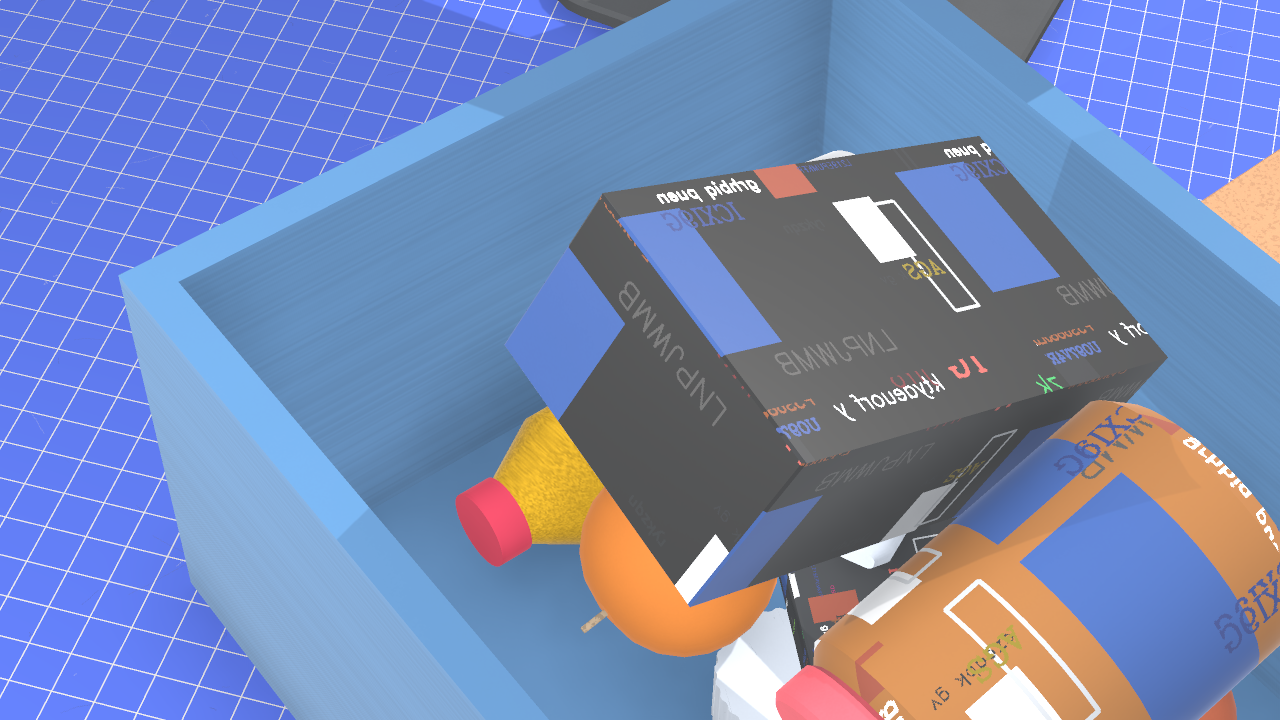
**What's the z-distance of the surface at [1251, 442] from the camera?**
76.7 centimeters

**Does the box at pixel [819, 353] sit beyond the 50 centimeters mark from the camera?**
yes

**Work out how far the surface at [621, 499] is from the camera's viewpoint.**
63.8 centimeters

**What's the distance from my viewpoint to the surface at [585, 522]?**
78.8 centimeters

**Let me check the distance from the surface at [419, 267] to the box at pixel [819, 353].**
21.6 centimeters

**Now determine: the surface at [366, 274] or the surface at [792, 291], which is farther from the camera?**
the surface at [366, 274]

